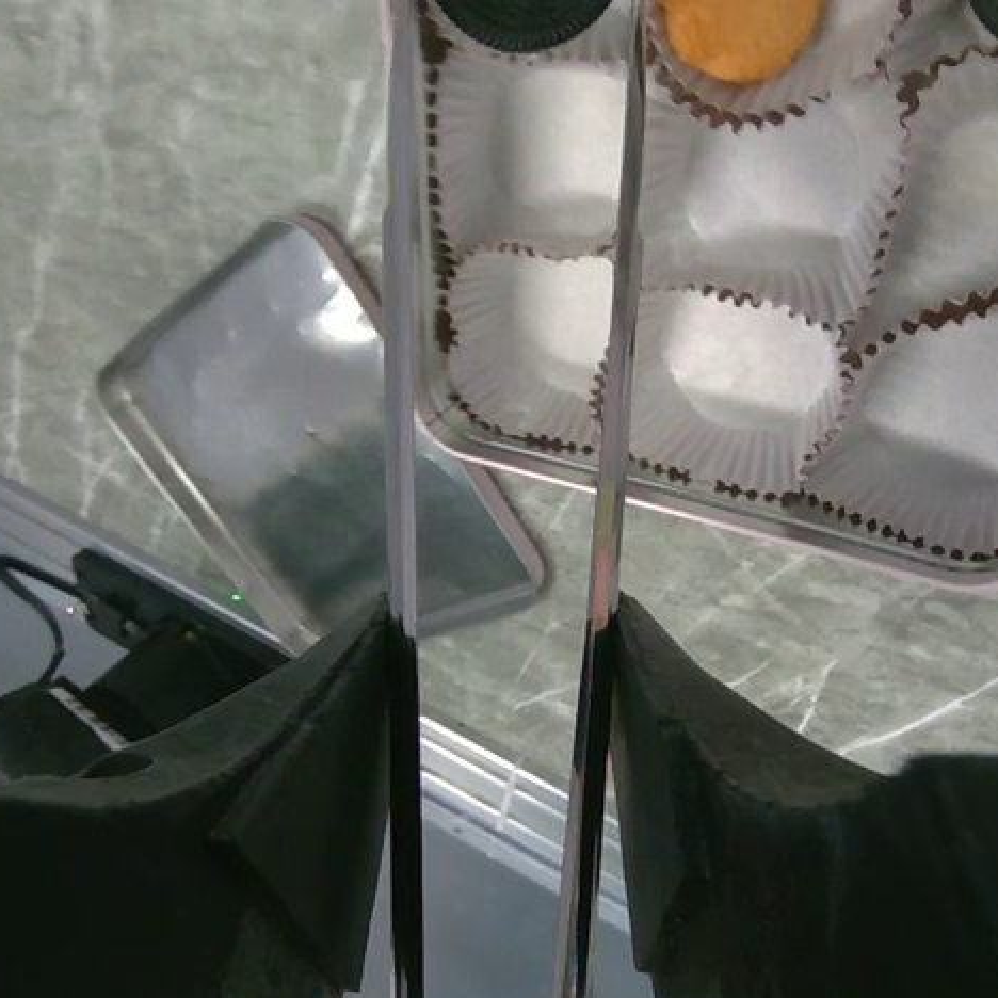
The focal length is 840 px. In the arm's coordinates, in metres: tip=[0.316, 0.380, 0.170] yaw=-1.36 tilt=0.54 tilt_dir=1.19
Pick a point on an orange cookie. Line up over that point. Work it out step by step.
Orange cookie: pixel (738, 41)
Where the gripper would land: (730, 334)
Offset right in the image ≈ -0.001 m
Offset up in the image ≈ 0.081 m
Image right, in the arm's axes = (cos(yaw), sin(yaw)) = (cos(-1.36), sin(-1.36)) = (0.209, -0.978)
Image up, in the arm's axes = (-sin(yaw), cos(yaw)) = (0.978, 0.209)
Move = offset right × image right + offset up × image up = -0.001 × (0.209, -0.978) + 0.081 × (0.978, 0.209) = (0.079, 0.018) m
New position = tip + move = (0.316, 0.380) + (0.079, 0.018) = (0.395, 0.398) m
Length of the move = √(0.079² + 0.018²) = 0.081 m
Lined up before moving (within 0.02 m)? 0.081 ≥ 0.02, so no
